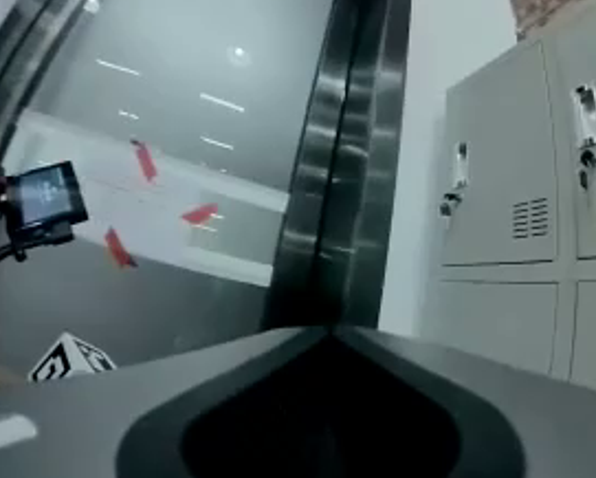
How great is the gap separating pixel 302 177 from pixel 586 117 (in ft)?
2.097

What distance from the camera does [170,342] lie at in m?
0.718

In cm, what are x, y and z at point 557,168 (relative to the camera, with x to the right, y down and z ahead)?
(41.4, -9.7, 42.8)

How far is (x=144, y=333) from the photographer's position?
70.4cm

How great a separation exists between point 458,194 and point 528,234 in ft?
0.683

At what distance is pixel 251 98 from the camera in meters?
0.831

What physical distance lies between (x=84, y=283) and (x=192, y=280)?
0.765 ft

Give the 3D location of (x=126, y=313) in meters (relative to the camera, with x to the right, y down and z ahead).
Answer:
(-0.366, 0.168, 0.698)

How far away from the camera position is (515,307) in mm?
487

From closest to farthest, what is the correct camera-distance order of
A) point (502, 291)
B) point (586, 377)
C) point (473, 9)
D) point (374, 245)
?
point (586, 377) < point (502, 291) < point (374, 245) < point (473, 9)

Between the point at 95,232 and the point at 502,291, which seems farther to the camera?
the point at 95,232

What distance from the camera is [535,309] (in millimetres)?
449

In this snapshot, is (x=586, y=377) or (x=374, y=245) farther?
(x=374, y=245)

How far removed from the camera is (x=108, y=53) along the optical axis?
73.2cm

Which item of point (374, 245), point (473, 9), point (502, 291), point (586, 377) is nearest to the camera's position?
point (586, 377)

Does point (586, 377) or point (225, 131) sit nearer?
point (586, 377)

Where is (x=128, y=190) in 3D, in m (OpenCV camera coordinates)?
(-0.388, -0.099, 0.727)

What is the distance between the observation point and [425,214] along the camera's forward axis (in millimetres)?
743

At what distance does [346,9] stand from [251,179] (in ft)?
2.238

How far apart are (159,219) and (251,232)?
8.40 inches

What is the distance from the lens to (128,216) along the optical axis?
2.371ft

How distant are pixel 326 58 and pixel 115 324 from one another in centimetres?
89.0

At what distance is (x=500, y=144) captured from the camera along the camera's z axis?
559mm
